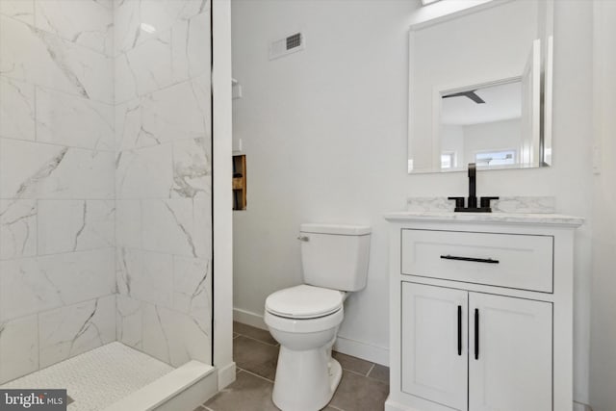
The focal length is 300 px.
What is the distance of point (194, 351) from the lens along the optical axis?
5.32 ft

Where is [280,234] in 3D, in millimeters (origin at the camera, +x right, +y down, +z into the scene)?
(-206, 216, 2258)

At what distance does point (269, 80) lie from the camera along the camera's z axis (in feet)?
7.45

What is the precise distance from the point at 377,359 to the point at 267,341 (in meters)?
0.78

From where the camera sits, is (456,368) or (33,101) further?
(33,101)

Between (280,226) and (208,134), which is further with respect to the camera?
(280,226)

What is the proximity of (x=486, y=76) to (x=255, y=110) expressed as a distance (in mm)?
1551

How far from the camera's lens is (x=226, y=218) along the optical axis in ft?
5.32

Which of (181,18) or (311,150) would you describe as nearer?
(181,18)

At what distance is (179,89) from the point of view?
1.65m

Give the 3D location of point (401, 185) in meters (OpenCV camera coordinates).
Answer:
(0.55, -0.12, 1.76)

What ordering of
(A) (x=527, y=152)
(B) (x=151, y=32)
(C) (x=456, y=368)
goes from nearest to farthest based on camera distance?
(C) (x=456, y=368) → (A) (x=527, y=152) → (B) (x=151, y=32)

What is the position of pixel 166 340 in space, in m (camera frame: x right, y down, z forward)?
(-0.81, 0.78, 1.74)

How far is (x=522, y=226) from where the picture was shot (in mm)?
1126

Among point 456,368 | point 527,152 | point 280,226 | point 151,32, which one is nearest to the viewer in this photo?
point 456,368

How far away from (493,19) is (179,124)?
172cm

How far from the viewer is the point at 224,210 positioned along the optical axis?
5.28ft

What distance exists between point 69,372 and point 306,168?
1.80m

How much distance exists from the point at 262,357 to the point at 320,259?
736mm

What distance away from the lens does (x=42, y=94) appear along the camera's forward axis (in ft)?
5.43

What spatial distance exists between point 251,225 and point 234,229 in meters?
0.20

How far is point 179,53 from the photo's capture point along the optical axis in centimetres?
164

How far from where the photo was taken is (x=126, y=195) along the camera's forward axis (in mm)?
1922
